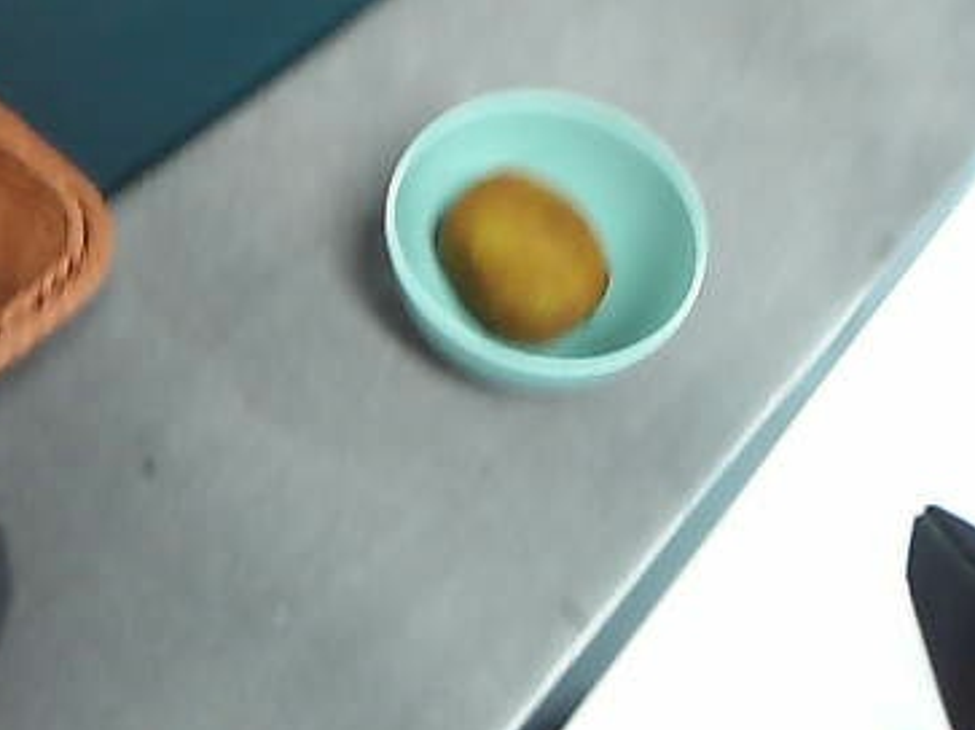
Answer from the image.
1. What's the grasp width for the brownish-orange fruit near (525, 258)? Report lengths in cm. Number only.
5.5
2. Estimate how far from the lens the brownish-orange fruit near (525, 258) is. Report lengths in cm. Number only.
45.7
